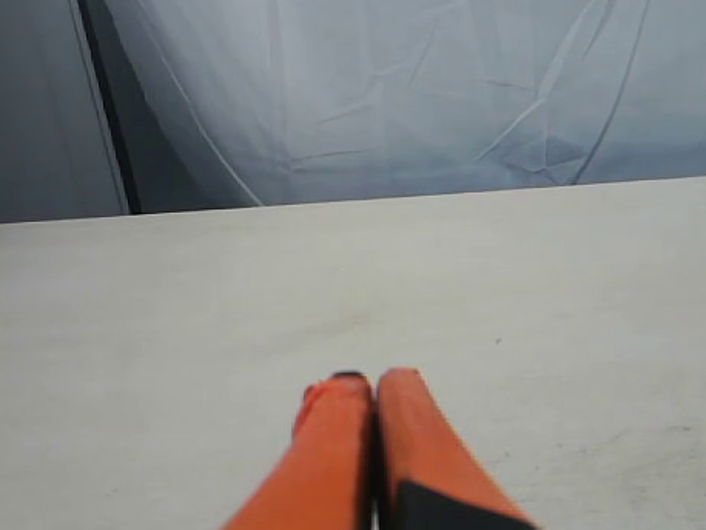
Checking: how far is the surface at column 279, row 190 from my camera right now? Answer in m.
Depth: 0.826 m.
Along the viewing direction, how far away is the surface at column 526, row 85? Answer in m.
Maybe 0.764 m.
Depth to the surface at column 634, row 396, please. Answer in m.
I'd estimate 0.451 m.
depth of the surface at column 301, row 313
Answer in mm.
It's roughly 562 mm from the lens.
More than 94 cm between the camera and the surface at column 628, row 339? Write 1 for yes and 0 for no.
0
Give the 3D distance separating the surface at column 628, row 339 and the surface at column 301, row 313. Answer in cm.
About 22.8 cm.
